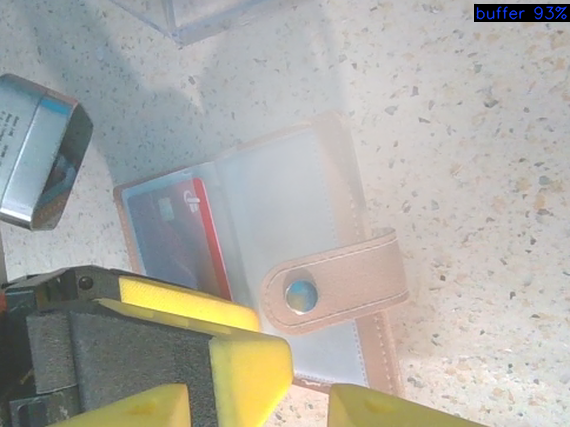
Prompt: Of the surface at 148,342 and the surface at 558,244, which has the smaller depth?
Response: the surface at 148,342

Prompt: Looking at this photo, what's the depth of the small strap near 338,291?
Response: ~15.4 centimetres

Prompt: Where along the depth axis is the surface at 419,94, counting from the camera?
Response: ~15.8 centimetres

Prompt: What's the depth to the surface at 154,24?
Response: ~22.1 centimetres

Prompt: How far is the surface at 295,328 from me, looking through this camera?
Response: ~15.8 centimetres

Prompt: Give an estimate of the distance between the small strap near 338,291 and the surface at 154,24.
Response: ~15.7 centimetres

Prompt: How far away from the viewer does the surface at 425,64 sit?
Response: ~15.5 centimetres

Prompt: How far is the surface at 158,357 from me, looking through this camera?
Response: ~11.4 centimetres

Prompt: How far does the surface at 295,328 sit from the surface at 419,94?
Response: ~8.9 centimetres

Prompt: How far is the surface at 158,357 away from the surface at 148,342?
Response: ~0.4 centimetres

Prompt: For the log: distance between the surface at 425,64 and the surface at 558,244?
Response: ~6.9 centimetres

